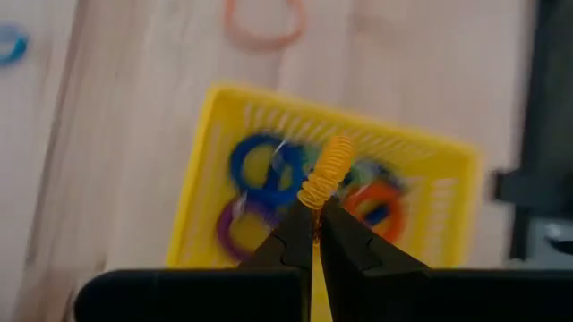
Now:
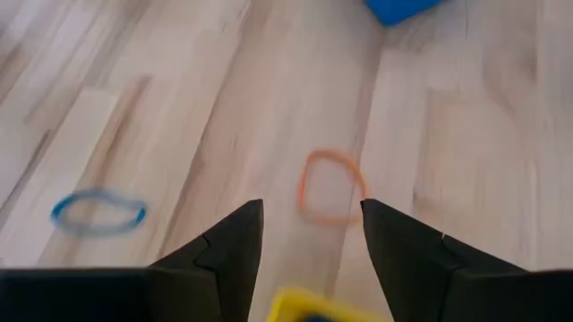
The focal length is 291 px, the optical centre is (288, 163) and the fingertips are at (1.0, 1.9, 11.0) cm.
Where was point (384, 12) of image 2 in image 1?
out of view
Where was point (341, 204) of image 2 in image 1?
[276, 24]
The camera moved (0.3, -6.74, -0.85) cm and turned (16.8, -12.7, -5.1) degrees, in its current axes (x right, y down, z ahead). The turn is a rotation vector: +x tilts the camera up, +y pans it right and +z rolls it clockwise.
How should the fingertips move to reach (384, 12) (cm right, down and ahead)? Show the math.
Match in image 1: out of view, so can't triangulate
Depth ≈ 27.3 cm
Right of the camera ≈ 9.1 cm
Down from the camera ≈ -14.3 cm
Offset = (right, down, depth) - fingertips = (9.1, -14.3, 27.3) - (1.0, 1.9, 11.0) = (8.1, -16.2, 16.3) cm
Would the fingertips close on that exact spot? no
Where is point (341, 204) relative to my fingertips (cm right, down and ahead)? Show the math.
Match in image 1: (276, 24)
Lens distortion: small
Corrected for the turn = (276, 24) rotated by (-16.8, 12.7, 5.1) degrees = (348, 119)
Shift in y = 119 - 204 = -85 px
Pixels from centre = 119 - 163 = -44 px
Depth = (focal length * move down - pixels from centre * move ahead) / shift = (291 * (-6.74) - (-44) * (-0.85)) / (-85) = (-1961.34 - 37.4) / (-85) = -1998.74 / (-85) = 23.5 cm
Right of the camera = (x - centre x) * depth / focal length = (341 - 288) * 23.5 / 291 = 4.3 cm
Down from the camera = (y - centre y) * depth / focal length = (204 - 163) * 23.5 / 291 = 3.3 cm
Offset = (right, down, depth) - fingertips = (4.3, 3.3, 23.5) - (1.0, 1.9, 11.0) = (3.3, 1.4, 12.5) cm
Would the fingertips close on that exact spot? no
